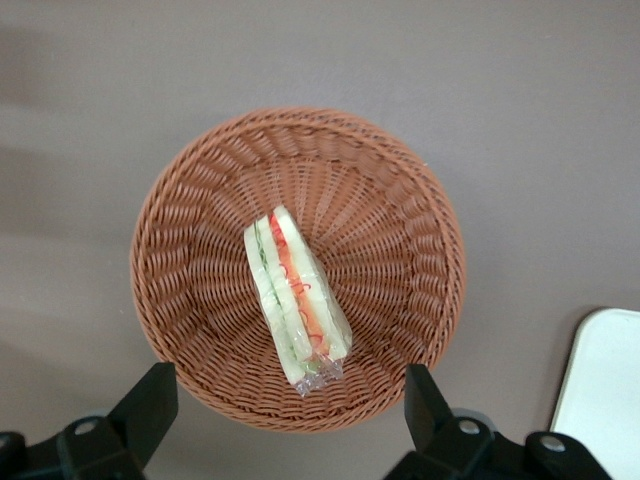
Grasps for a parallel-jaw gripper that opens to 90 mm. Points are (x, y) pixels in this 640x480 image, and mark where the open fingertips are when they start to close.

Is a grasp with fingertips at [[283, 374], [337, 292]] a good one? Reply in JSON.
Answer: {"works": false, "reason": "slips"}

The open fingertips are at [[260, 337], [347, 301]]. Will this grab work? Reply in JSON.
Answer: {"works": true}

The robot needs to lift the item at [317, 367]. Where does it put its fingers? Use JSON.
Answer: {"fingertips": [[255, 334], [348, 292]]}

